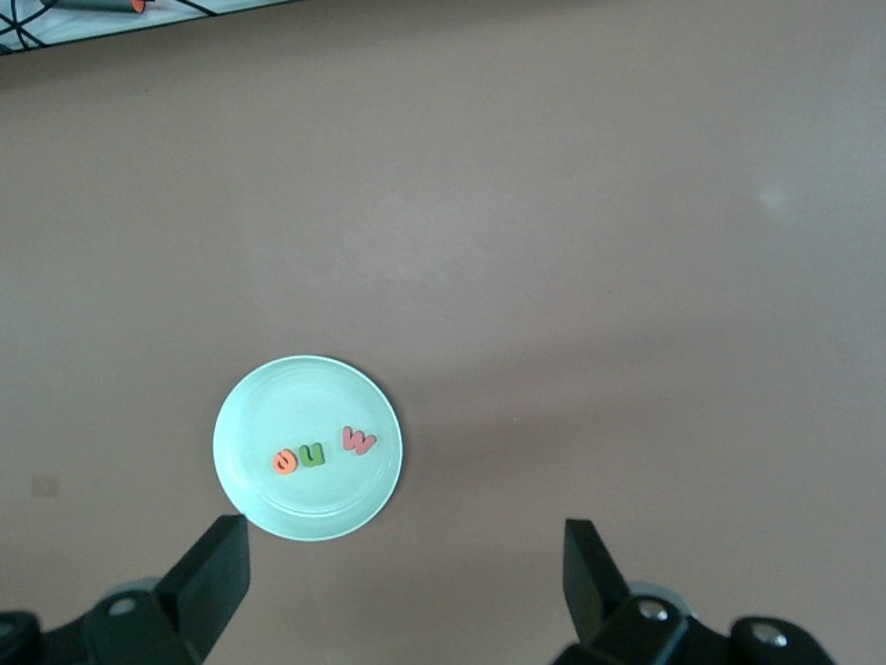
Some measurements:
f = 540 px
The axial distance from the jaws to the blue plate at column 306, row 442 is 40.9 centimeters.
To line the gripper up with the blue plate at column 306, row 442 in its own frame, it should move 13.7 centimeters to the left and 10.5 centimeters down.
